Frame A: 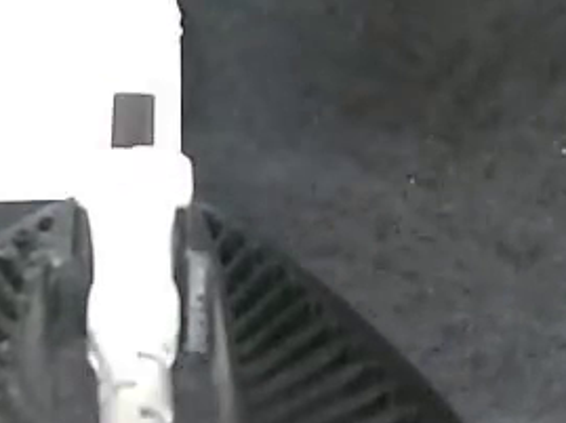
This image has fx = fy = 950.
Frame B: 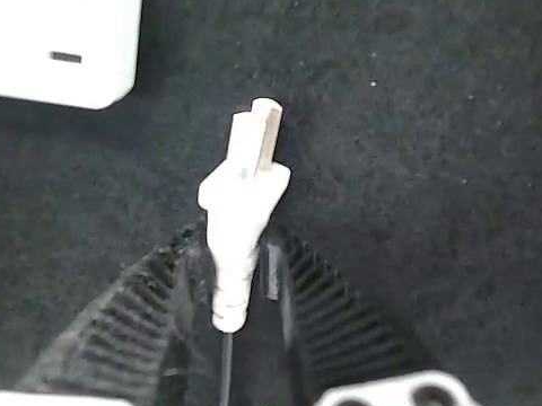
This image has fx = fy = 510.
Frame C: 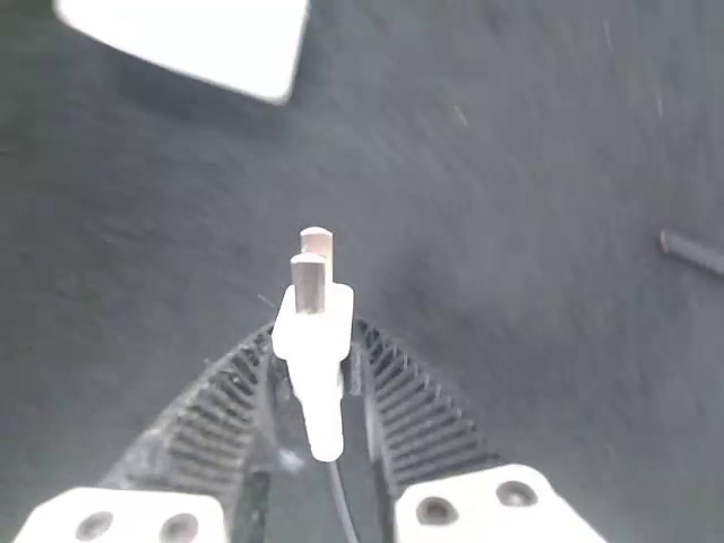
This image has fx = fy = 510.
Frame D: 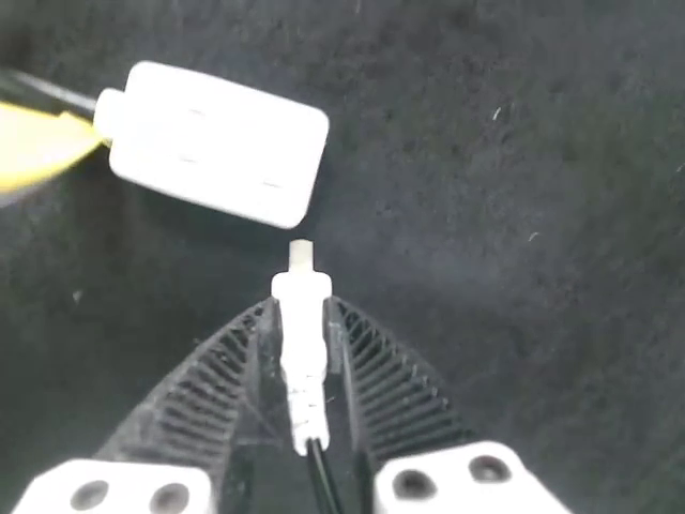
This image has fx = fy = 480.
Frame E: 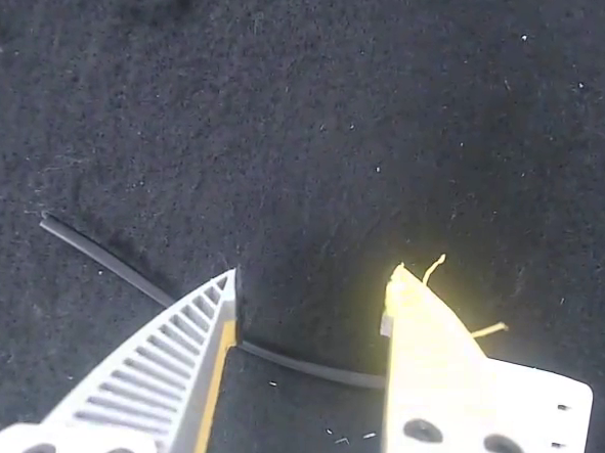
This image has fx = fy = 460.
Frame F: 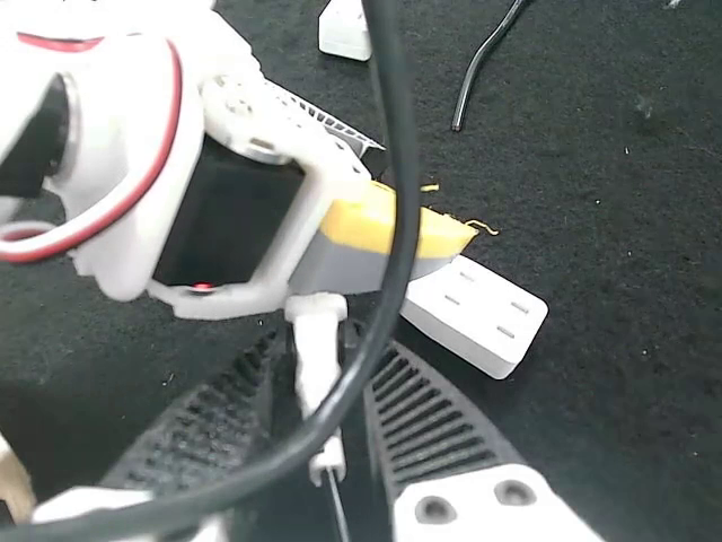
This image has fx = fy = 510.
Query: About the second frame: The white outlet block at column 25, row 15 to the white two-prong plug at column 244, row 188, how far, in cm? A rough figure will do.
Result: about 5 cm
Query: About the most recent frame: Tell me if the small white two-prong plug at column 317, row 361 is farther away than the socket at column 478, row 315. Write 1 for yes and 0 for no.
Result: 0
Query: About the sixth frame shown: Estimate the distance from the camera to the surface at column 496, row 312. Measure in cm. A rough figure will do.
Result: about 18 cm
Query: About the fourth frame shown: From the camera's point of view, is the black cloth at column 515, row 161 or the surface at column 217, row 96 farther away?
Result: the black cloth at column 515, row 161
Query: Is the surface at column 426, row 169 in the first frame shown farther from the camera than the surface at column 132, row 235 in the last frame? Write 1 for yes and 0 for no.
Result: 1
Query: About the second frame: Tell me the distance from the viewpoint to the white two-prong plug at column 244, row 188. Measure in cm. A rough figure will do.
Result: about 11 cm
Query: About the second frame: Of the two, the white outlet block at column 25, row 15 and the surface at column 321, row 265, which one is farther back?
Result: the surface at column 321, row 265
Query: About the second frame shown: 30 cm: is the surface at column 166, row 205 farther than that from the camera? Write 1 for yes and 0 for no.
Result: 0
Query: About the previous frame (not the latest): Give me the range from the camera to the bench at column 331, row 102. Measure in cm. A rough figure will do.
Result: about 17 cm
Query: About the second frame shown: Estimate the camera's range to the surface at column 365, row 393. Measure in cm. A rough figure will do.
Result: about 8 cm
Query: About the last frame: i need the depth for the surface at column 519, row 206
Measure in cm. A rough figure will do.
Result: about 23 cm
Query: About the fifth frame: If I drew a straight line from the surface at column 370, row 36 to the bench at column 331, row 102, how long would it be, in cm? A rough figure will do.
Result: about 3 cm
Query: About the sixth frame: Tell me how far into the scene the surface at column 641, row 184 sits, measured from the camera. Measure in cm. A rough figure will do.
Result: about 24 cm
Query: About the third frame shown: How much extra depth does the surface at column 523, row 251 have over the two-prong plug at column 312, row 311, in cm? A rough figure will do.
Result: about 5 cm
